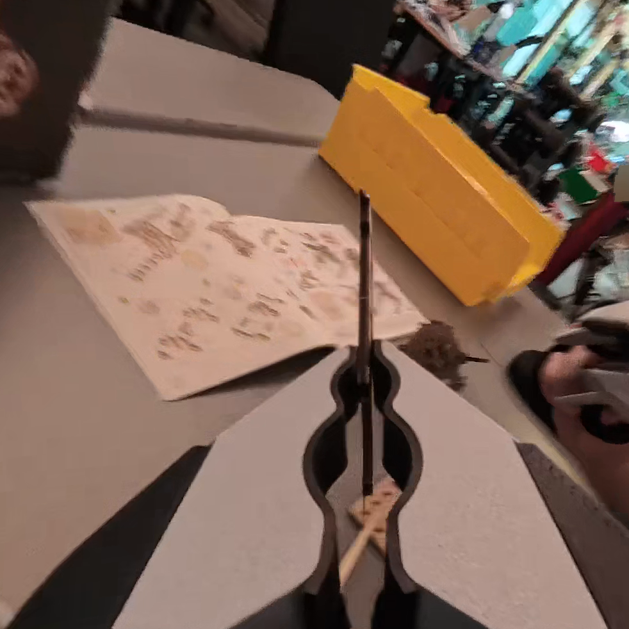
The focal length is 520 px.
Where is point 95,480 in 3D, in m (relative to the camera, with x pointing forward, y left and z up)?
(0.209, 0.086, -0.069)

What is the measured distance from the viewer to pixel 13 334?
243 millimetres

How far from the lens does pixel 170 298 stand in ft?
1.005

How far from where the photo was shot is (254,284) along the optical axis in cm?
34.8

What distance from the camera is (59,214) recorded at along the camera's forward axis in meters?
0.315

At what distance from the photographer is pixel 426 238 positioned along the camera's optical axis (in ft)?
1.968

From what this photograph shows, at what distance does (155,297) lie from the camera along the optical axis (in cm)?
30.2

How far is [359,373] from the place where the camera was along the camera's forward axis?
0.123 meters

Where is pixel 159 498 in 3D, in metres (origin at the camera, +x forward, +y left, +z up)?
(0.084, 0.025, -0.031)

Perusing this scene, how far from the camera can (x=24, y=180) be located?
1.046ft

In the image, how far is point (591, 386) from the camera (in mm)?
235
